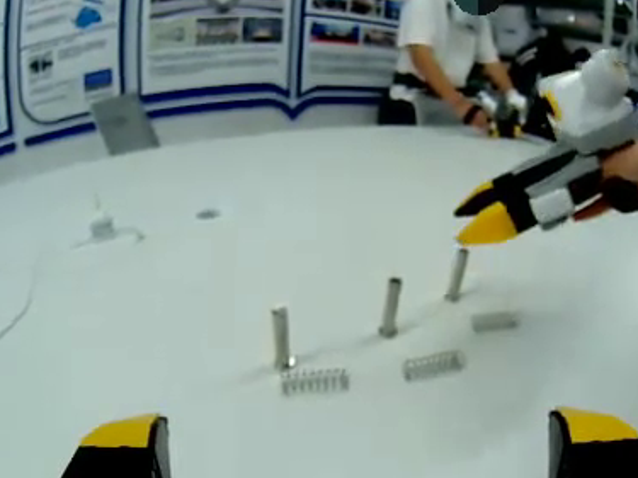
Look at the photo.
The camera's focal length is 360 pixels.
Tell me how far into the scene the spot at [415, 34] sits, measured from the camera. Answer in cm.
127.8 centimeters
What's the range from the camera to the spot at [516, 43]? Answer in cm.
203.0 centimeters
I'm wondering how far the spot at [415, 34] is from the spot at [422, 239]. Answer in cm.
118.0 centimeters
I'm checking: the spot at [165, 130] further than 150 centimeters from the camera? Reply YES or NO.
YES
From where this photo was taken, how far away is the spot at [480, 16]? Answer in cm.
129.9 centimeters
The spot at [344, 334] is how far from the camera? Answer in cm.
32.0 centimeters
